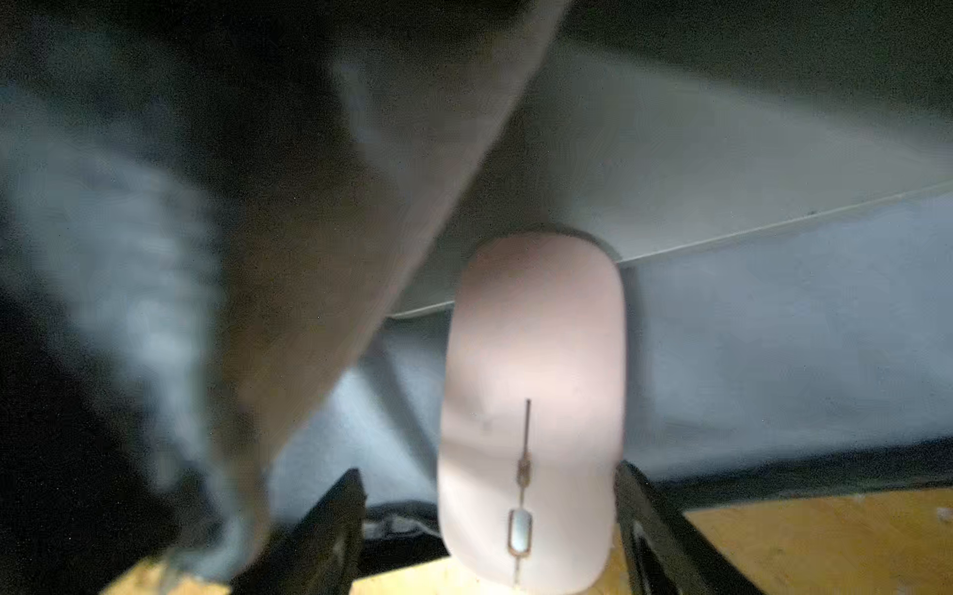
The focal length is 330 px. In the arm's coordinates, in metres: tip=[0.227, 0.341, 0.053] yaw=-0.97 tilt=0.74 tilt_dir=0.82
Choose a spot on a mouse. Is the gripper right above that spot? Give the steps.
Mouse: at (534, 385)
Going straight down, the gripper lands at: (484, 476)
Gap right in the picture ≈ 0.016 m
Gap up in the picture ≈ 0.027 m
Picture right, in the arm's axes = (cos(yaw), sin(yaw)) = (cos(-0.97), sin(-0.97)) = (0.565, -0.825)
Picture up, in the arm's axes = (-sin(yaw), cos(yaw)) = (0.825, 0.565)
Move = gap right * picture right + gap up * picture up = 0.016 * (0.565, -0.825) + 0.027 * (0.825, 0.565) = (0.031, 0.002) m
New position = tip + move = (0.227, 0.341) + (0.031, 0.002) = (0.258, 0.343) m
Distance to move = sqrt(0.031^2 + 0.002^2) = 0.031 m
Lined up (within 0.02 m)? 0.031 >= 0.02, so no
